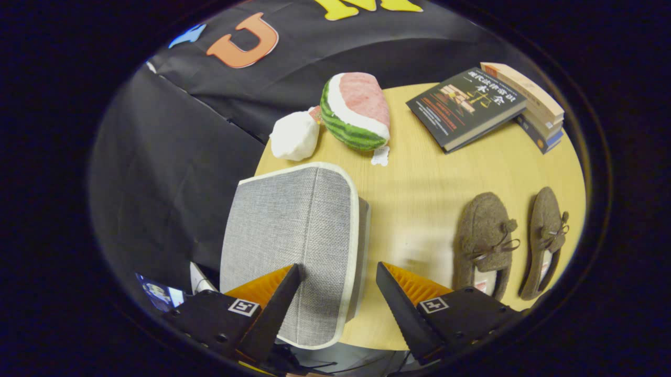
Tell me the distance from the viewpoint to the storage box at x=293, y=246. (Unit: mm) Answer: around 154 mm
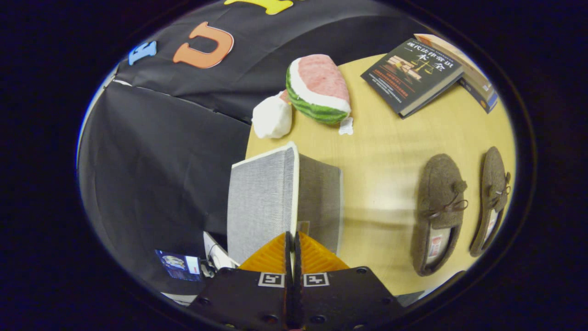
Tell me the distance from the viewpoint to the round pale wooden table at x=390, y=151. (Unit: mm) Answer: around 265 mm
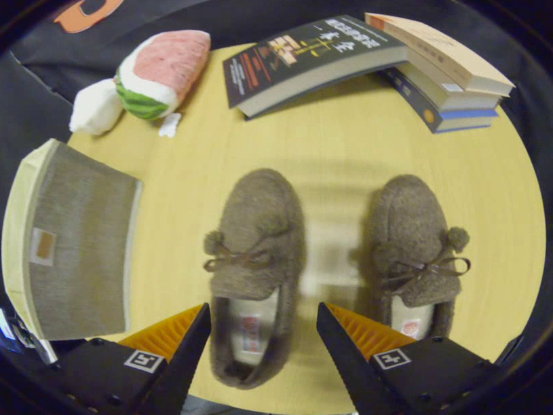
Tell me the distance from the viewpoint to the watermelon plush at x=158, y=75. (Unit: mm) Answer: around 239 mm
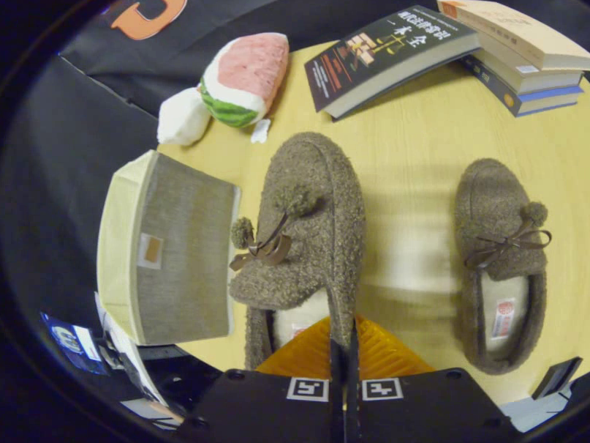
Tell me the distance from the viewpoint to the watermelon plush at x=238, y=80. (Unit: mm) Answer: around 318 mm
